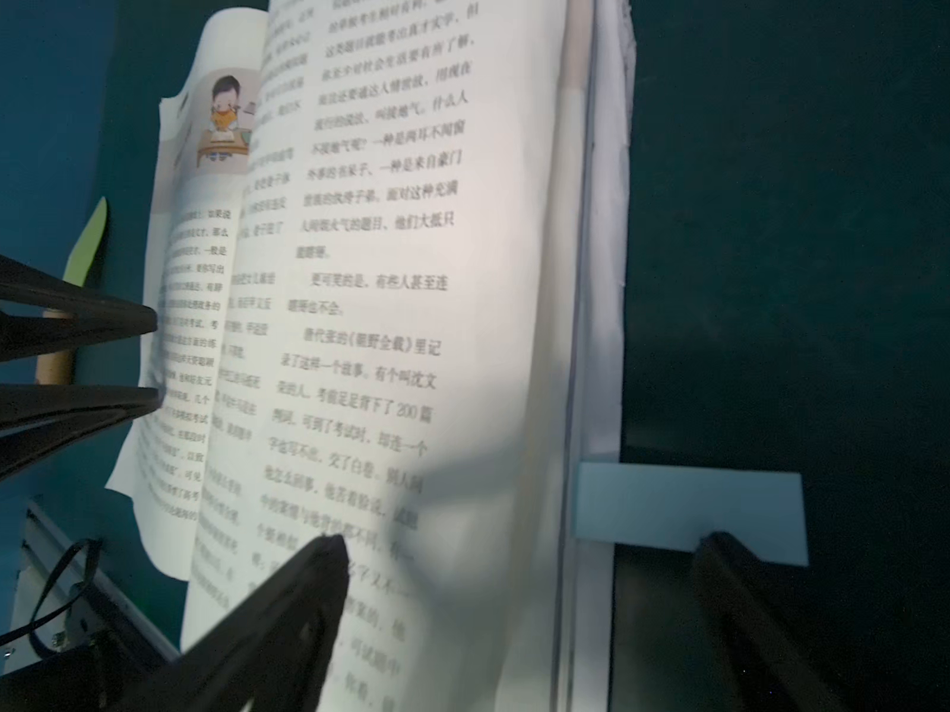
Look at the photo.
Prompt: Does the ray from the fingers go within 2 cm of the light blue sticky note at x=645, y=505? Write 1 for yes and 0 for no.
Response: 0

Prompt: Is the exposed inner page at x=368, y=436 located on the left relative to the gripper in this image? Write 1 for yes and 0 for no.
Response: 1

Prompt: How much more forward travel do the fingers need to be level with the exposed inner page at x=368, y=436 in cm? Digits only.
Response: 3.3

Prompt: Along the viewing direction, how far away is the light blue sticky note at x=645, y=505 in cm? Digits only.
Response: 10.7

